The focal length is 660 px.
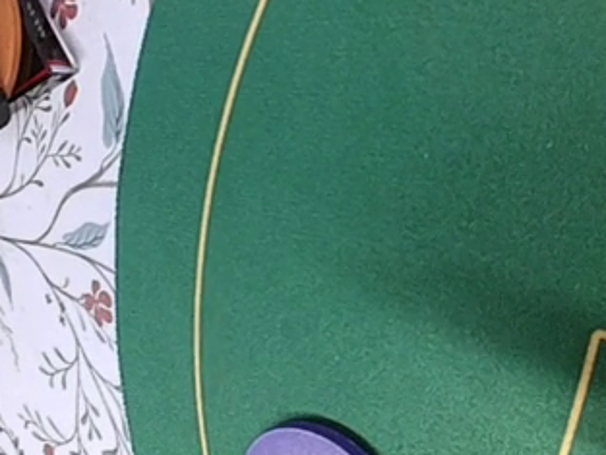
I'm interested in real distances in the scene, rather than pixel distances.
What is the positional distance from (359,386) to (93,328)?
0.344 feet

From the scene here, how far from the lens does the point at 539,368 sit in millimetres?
112

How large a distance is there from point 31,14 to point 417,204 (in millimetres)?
151

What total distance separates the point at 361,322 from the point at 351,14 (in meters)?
0.06

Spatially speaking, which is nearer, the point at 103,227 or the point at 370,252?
the point at 370,252

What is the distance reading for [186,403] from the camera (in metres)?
0.18

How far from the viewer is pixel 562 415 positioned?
0.11 metres

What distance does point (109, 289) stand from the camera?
0.20 meters

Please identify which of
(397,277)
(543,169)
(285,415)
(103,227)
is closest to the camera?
(543,169)

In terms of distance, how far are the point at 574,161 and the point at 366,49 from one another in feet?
0.15

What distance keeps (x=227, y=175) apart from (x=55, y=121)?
3.31 inches

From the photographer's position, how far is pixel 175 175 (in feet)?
0.54

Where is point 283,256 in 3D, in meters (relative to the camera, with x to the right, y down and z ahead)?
(-0.004, 0.006, 0.146)

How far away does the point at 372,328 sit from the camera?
0.13 m

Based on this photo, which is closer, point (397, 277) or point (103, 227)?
point (397, 277)

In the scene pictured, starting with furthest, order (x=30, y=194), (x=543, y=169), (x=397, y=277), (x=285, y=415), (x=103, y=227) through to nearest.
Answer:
(x=30, y=194), (x=103, y=227), (x=285, y=415), (x=397, y=277), (x=543, y=169)

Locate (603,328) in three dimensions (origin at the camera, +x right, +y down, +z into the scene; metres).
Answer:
(0.051, 0.017, 0.103)

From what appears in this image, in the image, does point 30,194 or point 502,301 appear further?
point 30,194

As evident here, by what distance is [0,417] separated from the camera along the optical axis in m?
0.28

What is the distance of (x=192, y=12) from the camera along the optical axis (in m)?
0.15

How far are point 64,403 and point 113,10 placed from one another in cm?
14.2

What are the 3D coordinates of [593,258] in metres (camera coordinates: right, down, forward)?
(0.048, 0.005, 0.103)

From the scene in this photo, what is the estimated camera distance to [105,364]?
20.6 centimetres
